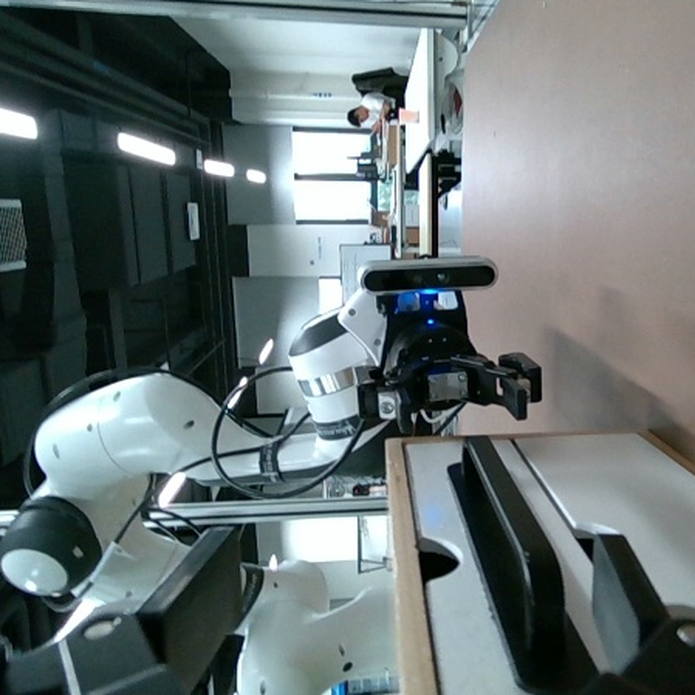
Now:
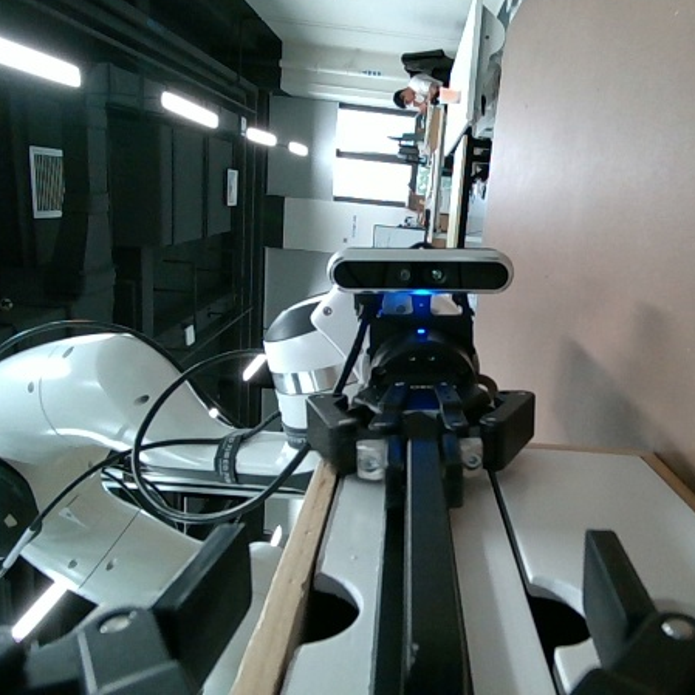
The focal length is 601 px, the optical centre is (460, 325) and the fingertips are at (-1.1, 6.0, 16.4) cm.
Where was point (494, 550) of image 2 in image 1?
[539, 506]
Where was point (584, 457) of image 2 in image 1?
[588, 438]
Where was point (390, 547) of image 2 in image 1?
[466, 510]
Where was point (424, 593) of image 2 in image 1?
[518, 526]
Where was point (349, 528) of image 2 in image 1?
[430, 503]
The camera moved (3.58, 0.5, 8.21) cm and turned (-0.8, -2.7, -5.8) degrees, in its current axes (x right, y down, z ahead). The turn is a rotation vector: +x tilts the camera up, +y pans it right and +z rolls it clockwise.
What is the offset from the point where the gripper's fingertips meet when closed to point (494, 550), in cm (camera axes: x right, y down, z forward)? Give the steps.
Match in image 1: (539, 506)
Lens distortion: small
Without the rotation = (539, 506) rotated by (0.8, 2.7, 5.8) degrees = (549, 507)
Disparity in x = 549 - 494 = 55 px
Pixels from centre = 549 - 460 = 89 px
Depth = (focal length * move right - pixels from centre * move ahead) / disparity = (601 * 3.58 - 89 * 8.21) / 55 = (2151.58 - 730.69) / 55 = 1420.89 / 55 = 25.8 cm
Right of the camera = (x - centre x) * depth / focal length = (494 - 460) * 25.8 / 601 = 1.5 cm
Down from the camera = (y - centre y) * depth / focal length = (550 - 325) * 25.8 / 601 = 9.7 cm
Offset = (right, down, depth) - fingertips = (1.5, 9.7, 25.8) - (-1.1, 6.0, 16.4) = (2.6, 3.7, 9.4) cm
If I closed now, would that point be between the fingertips? no
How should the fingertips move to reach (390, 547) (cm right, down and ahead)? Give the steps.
Match in image 1: (466, 510)
Lens distortion: small
Without the rotation = (466, 510) rotated by (0.8, 2.7, 5.8) degrees = (476, 502)
Disparity in x = 476 - 390 = 86 px
Pixels from centre = 476 - 460 = 16 px
Depth = (focal length * move right - pixels from centre * move ahead) / disparity = (601 * 3.58 - 16 * 8.21) / 86 = (2151.58 - 131.36) / 86 = 2020.22 / 86 = 23.5 cm
Right of the camera = (x - centre x) * depth / focal length = (390 - 460) * 23.5 / 601 = -2.7 cm
Down from the camera = (y - centre y) * depth / focal length = (547 - 325) * 23.5 / 601 = 8.7 cm
Offset = (right, down, depth) - fingertips = (-2.7, 8.7, 23.5) - (-1.1, 6.0, 16.4) = (-1.6, 2.7, 7.1) cm
If I closed now, would that point be between the fingertips? no
